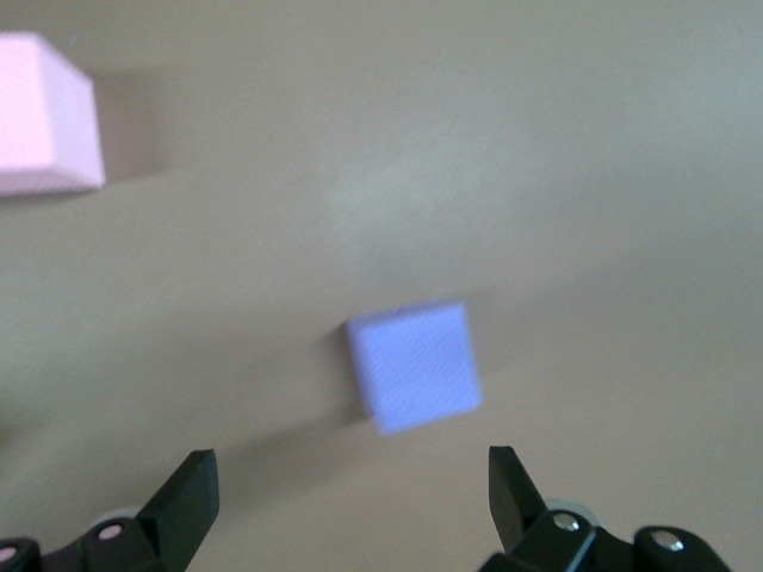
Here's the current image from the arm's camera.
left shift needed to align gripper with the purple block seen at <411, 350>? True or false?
False.
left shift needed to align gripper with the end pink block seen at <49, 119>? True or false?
True.
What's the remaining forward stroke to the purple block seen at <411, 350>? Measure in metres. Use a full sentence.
Measured along the approach axis, the fingertips are short of the purple block seen at <411, 350> by 0.099 metres.
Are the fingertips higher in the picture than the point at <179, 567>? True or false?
True.
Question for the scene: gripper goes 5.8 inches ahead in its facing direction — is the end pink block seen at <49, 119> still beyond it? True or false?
False.
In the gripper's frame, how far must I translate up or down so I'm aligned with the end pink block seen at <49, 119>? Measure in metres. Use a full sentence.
The gripper's vertical error to the end pink block seen at <49, 119>, expressed in its own frame, is 0.135 metres up.
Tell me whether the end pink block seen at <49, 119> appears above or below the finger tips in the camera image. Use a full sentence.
The end pink block seen at <49, 119> appears above the finger tips in the camera image.
